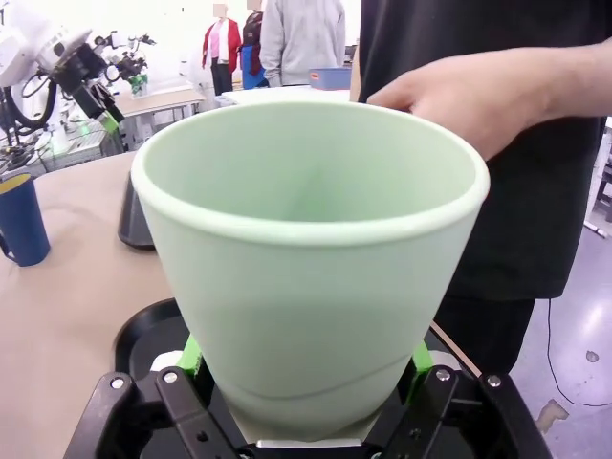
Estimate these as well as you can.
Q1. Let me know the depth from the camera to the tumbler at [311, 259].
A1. 52 mm.

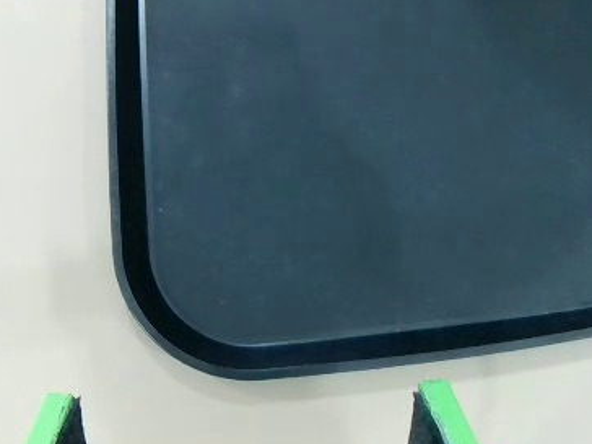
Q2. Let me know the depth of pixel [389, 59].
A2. 283 mm.

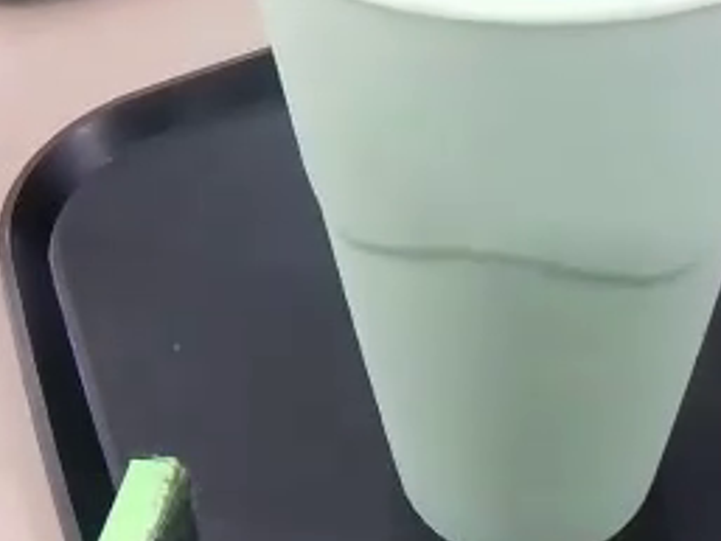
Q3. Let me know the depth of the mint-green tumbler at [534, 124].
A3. 121 mm.

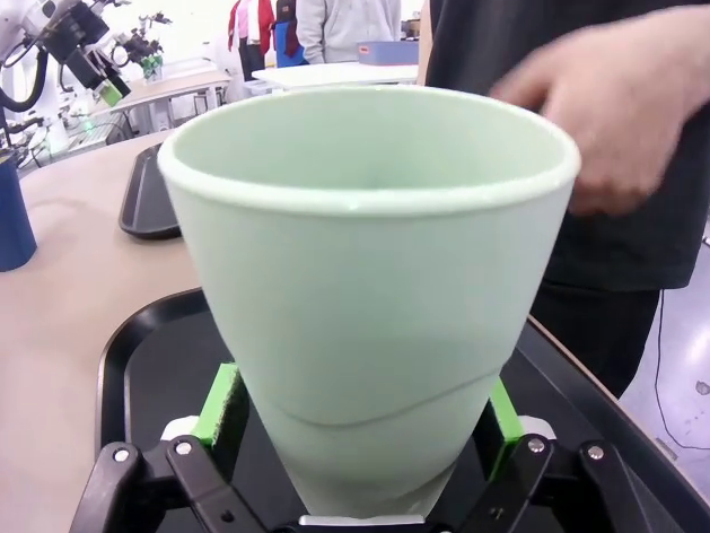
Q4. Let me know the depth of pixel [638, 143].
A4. 165 mm.

